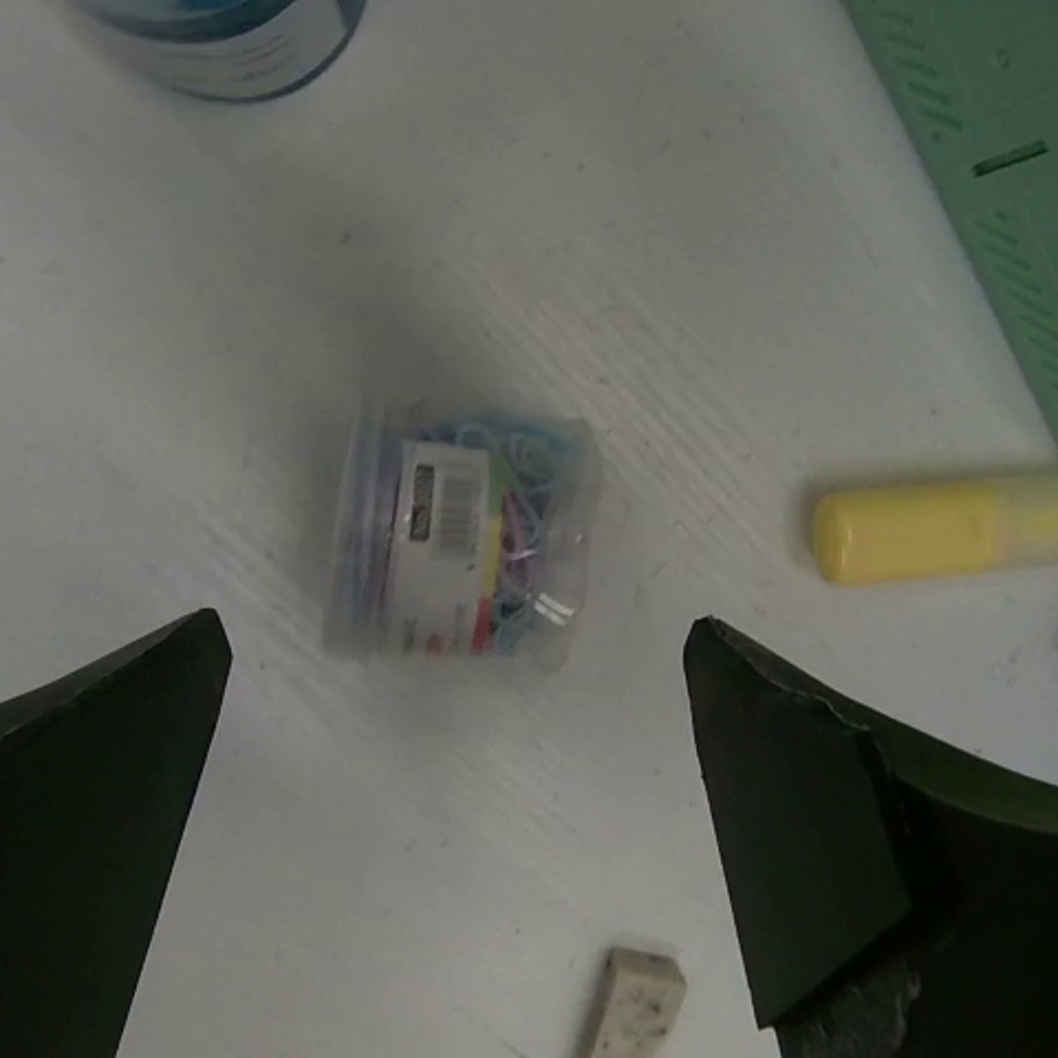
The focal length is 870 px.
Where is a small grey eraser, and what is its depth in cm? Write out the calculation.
Position in the image: (644, 986)
Opposite edges: (598, 999), (674, 1022)
Apparent size = √((674 - 598)² + (1022 - 999)²) = 79 px
Real size ≈ 2.2 cm
Distance = focal length · real size / apparent size = 870 · 2.2 / 79 = 24.2 cm
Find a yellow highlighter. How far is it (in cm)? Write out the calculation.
Position in the image: (1034, 519)
Opposite edges: (999, 478), (1008, 566)
Apparent size = √((1008 - 999)² + (566 - 478)²) = 88 px
Real size ≈ 2.2 cm
Distance = focal length · real size / apparent size = 870 · 2.2 / 88 = 21.8 cm
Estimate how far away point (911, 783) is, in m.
0.078
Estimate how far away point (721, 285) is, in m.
0.213
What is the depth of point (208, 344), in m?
0.211
